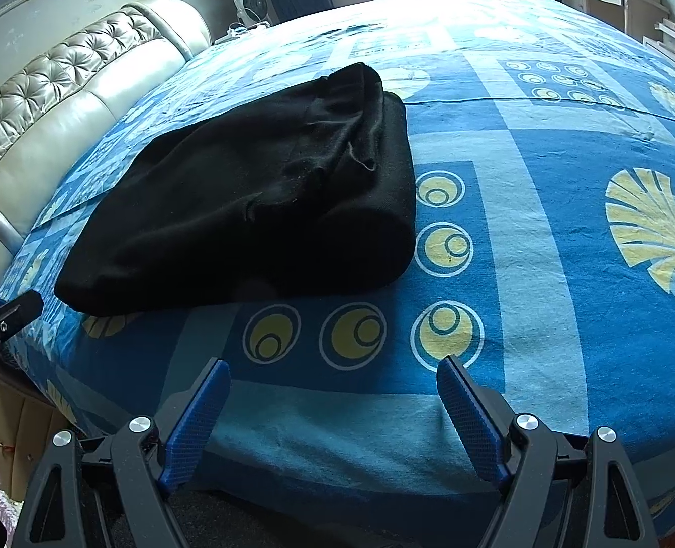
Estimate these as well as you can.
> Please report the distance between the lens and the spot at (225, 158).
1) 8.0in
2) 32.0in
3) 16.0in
1
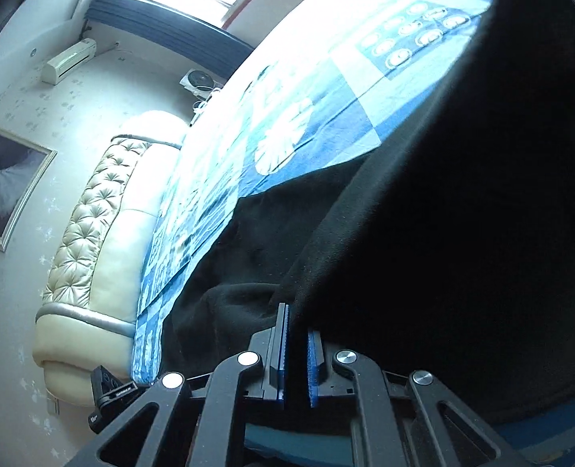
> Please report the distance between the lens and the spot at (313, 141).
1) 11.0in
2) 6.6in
1
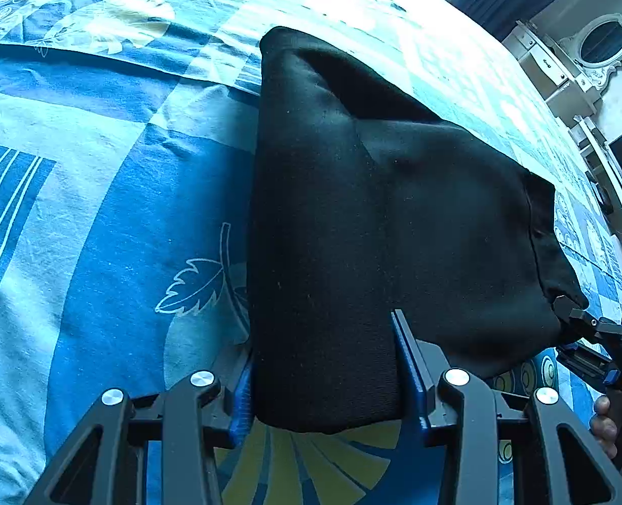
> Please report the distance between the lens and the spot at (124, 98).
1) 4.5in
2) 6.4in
2
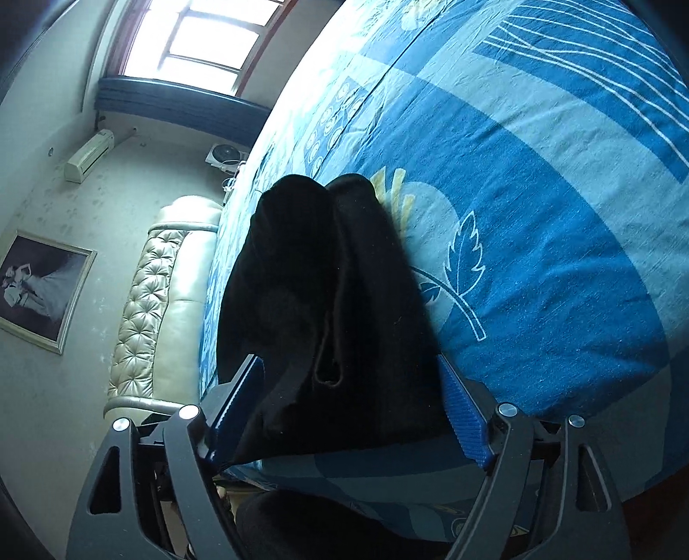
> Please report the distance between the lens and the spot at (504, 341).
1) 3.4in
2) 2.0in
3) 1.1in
1
